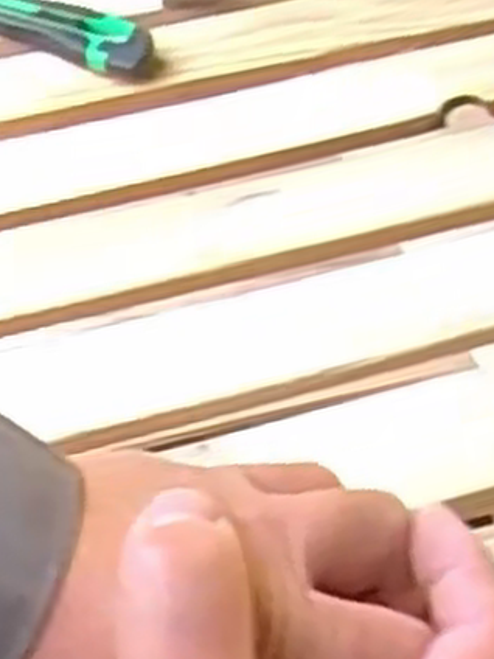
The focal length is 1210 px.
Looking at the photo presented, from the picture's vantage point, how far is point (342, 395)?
1.745 ft

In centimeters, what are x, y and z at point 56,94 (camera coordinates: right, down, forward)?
(-11.2, -13.8, 70.1)

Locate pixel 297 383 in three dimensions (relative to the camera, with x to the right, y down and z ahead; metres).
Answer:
(0.022, 0.023, 0.540)

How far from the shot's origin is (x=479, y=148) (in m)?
0.67

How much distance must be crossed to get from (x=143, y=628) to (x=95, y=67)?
0.52 metres

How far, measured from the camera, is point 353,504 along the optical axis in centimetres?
30.7

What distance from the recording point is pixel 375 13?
77.5cm

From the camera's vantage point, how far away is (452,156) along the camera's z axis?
0.66m

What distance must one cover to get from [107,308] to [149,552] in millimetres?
335

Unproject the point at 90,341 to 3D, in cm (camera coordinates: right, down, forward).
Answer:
(-7.5, 0.5, 57.5)

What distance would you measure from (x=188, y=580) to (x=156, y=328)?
338mm

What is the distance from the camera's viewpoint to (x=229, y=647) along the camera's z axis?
238mm

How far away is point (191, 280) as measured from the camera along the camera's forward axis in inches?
23.13

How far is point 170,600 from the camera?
241 mm

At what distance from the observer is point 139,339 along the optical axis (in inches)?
22.61
